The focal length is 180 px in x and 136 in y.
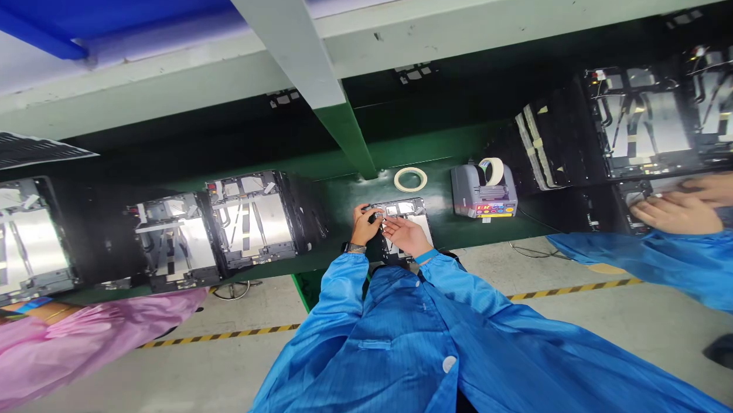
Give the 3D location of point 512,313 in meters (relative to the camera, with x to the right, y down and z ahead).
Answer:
(0.252, 0.244, 0.289)

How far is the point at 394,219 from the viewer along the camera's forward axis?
1.724 feet

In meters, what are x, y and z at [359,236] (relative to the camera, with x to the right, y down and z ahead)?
(-0.016, 0.105, 0.486)

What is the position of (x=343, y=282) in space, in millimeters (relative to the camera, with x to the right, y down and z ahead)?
(-49, 227, 415)

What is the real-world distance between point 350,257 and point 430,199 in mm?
333

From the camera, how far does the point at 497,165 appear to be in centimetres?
40.5

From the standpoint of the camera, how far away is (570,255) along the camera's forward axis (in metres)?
0.78

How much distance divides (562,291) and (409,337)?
1.81 m

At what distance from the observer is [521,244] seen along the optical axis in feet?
3.91

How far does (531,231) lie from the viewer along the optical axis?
0.53 m

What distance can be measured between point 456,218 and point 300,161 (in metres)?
0.61

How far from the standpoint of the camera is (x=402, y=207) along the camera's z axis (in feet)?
1.75

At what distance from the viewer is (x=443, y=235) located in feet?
1.83

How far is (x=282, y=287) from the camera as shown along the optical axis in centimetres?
146.3

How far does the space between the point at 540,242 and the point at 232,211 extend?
5.622ft

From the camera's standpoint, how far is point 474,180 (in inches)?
17.40

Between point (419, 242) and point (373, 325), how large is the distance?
8.97 inches

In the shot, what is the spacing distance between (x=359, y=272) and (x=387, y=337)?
0.603 ft
